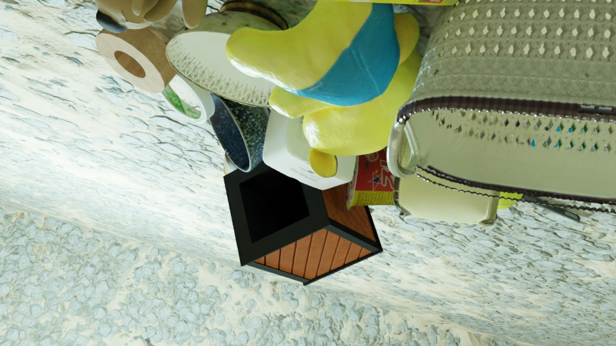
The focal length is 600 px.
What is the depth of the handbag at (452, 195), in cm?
70.8
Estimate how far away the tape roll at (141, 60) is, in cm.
68.0
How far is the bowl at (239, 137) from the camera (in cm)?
76.5
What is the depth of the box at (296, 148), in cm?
74.0
